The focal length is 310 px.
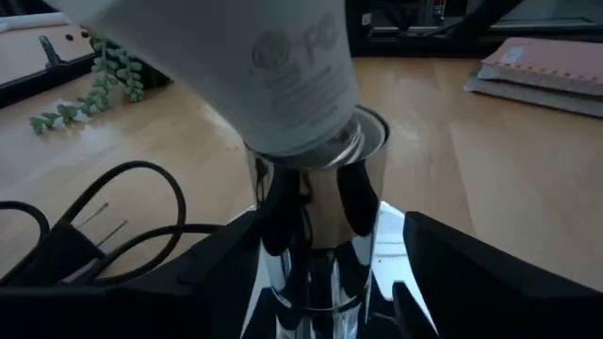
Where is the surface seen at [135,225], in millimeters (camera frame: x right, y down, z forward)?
(-94, 30, 169)

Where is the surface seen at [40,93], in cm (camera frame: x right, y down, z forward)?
(-32.6, -9.7, 37.2)

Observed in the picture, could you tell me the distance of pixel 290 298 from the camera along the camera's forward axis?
106mm

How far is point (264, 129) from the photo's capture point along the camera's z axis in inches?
2.84

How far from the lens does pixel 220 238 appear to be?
0.082 meters

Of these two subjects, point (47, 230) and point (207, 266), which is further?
point (47, 230)

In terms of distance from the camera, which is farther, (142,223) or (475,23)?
(475,23)

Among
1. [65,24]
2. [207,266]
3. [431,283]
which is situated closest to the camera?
[207,266]

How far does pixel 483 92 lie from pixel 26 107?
1.562 feet

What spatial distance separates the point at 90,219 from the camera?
0.175 m

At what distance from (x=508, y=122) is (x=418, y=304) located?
0.187 meters

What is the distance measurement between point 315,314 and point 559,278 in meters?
0.071

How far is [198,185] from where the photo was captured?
0.637 feet

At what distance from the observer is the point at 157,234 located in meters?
0.161

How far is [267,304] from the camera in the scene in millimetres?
112

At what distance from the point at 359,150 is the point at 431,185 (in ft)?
0.386

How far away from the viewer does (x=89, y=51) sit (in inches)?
21.00
